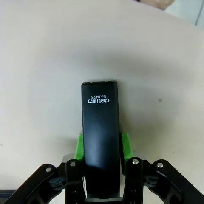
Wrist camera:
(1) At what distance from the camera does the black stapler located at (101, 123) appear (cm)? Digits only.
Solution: 12
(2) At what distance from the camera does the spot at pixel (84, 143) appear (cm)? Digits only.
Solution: 12
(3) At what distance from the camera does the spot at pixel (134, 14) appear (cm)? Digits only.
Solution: 14
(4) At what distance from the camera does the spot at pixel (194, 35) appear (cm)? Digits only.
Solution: 14
